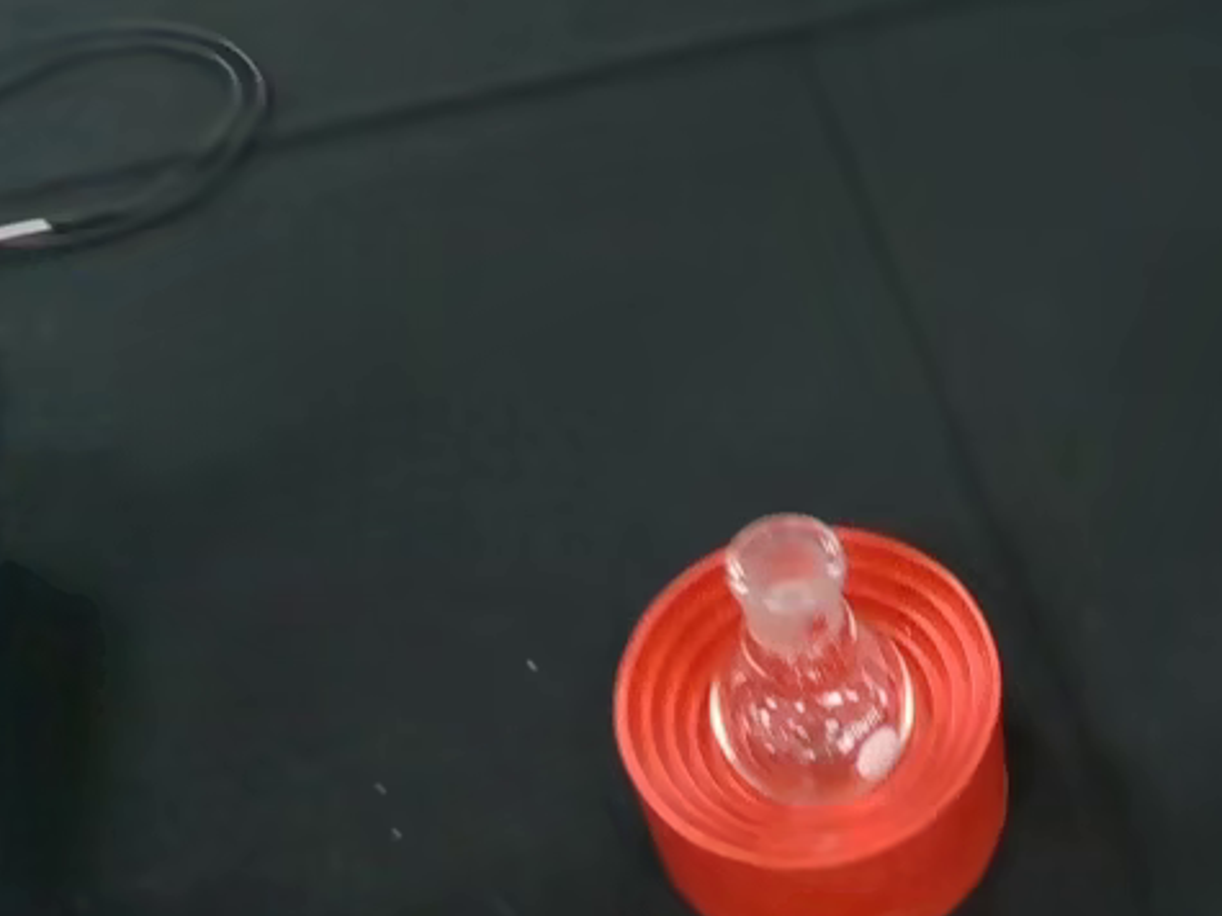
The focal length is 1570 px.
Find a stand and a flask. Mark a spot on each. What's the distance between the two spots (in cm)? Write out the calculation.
Stand: at (816, 837), depth ≈ 35.9 cm
Flask: at (796, 677), depth ≈ 36.3 cm
Difference in the image plane ≈ 3.5 cm
Depth difference = 36.3 - 35.9 = 0.4 cm
Distance = √(difference in the image plane² + depth difference²) = √(3.5² + 0.4²) = 3.5 cm
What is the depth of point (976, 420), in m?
0.50
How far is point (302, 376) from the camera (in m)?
0.55
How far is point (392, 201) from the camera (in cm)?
61.9
